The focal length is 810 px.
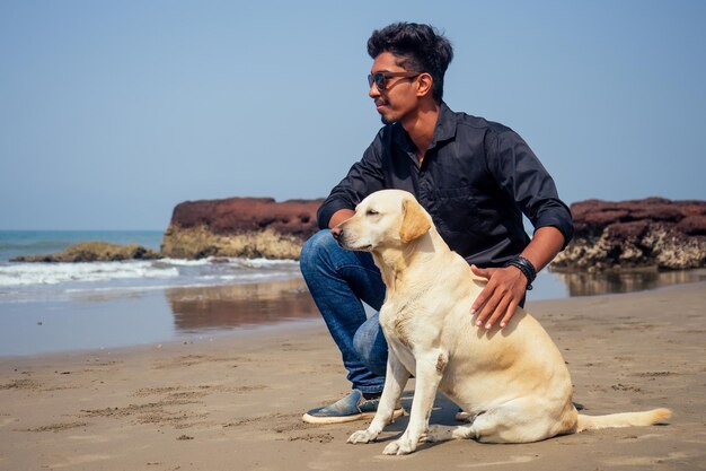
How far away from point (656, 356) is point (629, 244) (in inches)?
570

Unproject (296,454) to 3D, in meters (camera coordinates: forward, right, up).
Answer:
(3.62, -0.25, -0.98)

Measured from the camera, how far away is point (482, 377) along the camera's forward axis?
3.64m

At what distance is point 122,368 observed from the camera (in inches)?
275

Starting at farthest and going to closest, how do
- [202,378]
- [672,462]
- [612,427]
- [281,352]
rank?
[281,352]
[202,378]
[612,427]
[672,462]

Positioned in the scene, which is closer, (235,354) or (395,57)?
(395,57)

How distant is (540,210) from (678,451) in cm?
120

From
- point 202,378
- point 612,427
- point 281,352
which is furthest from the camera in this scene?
point 281,352

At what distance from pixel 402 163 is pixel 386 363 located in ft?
3.58

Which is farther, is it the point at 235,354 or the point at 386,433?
the point at 235,354

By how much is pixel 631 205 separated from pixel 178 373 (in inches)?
697

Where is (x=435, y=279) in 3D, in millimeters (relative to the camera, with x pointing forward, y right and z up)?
(3611, 370, -196)

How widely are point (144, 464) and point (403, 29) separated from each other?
2487 mm

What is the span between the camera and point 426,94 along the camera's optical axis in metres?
4.24

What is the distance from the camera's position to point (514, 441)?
3619 mm

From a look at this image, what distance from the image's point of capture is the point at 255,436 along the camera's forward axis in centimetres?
404

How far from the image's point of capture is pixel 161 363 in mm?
7289

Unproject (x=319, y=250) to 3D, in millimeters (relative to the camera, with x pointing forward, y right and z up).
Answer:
(4512, -185, -82)

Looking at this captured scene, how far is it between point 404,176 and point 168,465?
1941mm

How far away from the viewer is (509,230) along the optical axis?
421cm

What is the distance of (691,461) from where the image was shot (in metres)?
3.21

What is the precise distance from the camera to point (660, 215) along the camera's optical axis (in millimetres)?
20281
